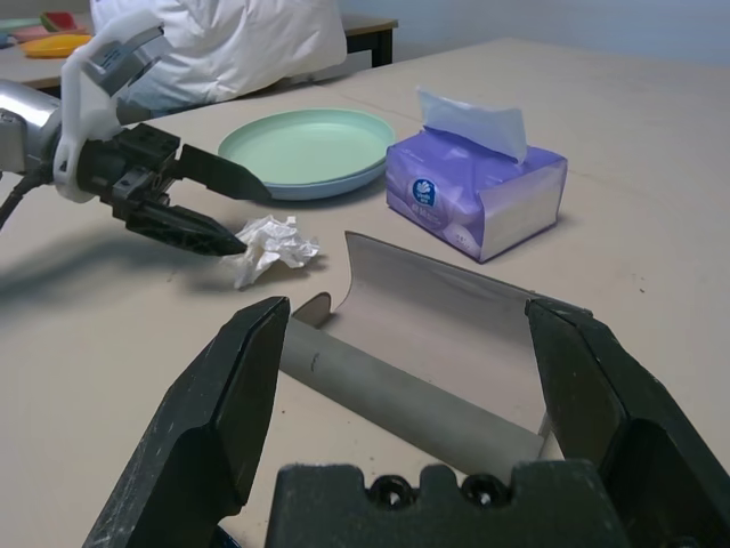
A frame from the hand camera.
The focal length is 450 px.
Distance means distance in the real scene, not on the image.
Point (595, 18) lies at a distance from point (491, 230) of about 1211 millimetres.
Point (204, 404) appears at a camera distance of 78 millimetres.
Relative to the camera, point (595, 18) sits at a depth of 1189 millimetres.
The depth of point (584, 298) exceeds that of point (362, 394) by 81 millimetres.
The distance between the lens and point (491, 230) is 325 millimetres.
Of point (520, 98) and point (251, 323), the one sitting further away is point (520, 98).
The straight-line distance between point (362, 394) and point (251, 323) is 133 millimetres.
The segment joining point (584, 298) and point (204, 404) has a length of 290 millimetres.
